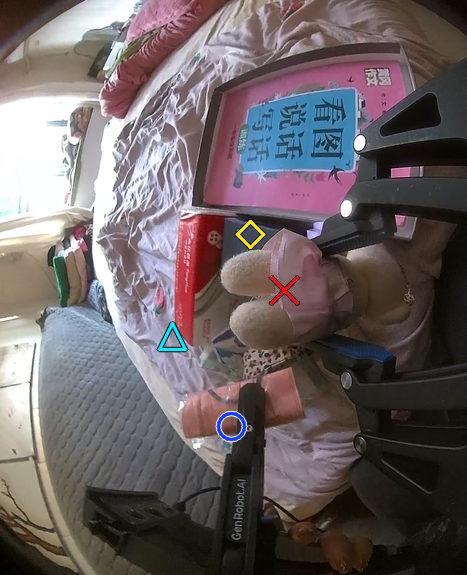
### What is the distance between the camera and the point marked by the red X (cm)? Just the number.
9.1

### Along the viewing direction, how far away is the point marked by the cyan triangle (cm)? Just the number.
51.4

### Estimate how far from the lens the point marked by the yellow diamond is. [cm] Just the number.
21.6

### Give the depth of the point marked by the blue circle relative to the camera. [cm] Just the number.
13.9

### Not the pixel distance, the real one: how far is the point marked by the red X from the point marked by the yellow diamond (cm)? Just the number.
13.6

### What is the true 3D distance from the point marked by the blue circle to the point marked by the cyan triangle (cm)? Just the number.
40.2

